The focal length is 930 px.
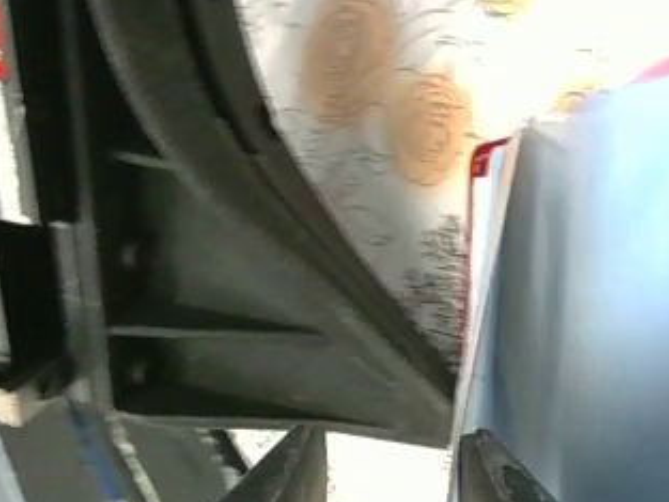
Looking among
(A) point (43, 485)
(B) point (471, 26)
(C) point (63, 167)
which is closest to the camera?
(C) point (63, 167)

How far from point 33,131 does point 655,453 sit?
0.128 m

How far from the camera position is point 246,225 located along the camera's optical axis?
0.195 metres

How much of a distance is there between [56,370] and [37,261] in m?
0.025

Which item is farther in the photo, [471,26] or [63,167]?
[471,26]

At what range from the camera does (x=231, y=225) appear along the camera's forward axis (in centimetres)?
19.5

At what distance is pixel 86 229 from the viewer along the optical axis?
0.196 m

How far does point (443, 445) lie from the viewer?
20.5 centimetres

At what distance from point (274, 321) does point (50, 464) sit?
20.9cm

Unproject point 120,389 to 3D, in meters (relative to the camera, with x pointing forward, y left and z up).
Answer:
(0.212, 0.048, -0.032)

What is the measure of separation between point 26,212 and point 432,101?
0.099 m

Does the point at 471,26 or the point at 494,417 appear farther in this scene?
the point at 471,26

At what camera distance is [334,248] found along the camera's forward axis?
20.6 cm

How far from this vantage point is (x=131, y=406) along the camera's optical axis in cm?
21.3

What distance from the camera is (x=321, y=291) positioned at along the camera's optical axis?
19.9 cm

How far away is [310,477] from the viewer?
0.125 meters

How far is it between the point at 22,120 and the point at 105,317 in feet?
0.152

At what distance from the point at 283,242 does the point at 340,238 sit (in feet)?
0.058

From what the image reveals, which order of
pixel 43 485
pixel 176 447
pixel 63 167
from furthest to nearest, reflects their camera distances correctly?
pixel 43 485
pixel 176 447
pixel 63 167

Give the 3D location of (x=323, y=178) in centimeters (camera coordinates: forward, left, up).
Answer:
(26.0, 0.3, 2.0)

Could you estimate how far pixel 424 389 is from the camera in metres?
0.202

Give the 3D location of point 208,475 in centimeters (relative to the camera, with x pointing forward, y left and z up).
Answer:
(29.2, 4.0, -7.2)
